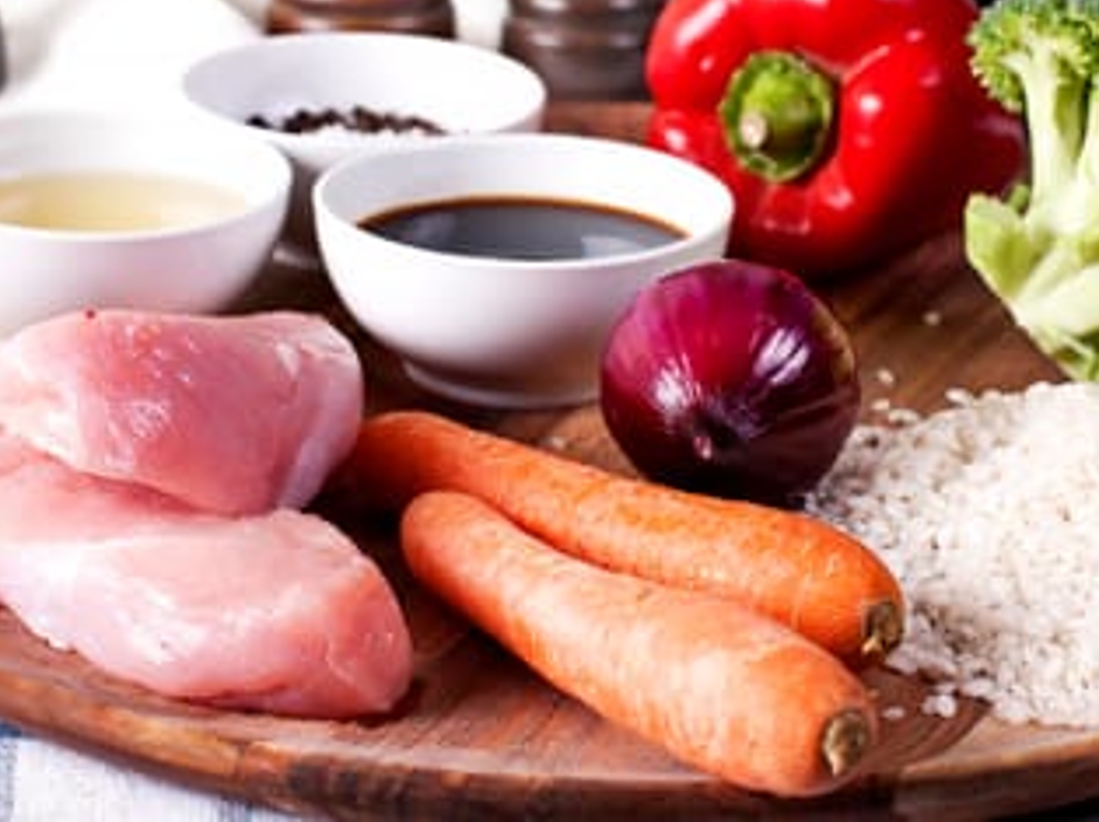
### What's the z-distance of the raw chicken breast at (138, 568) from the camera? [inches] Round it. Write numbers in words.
Thirty-two inches.

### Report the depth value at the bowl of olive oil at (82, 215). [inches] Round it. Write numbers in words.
Forty inches.

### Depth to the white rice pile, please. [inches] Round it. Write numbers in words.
Thirty-four inches.

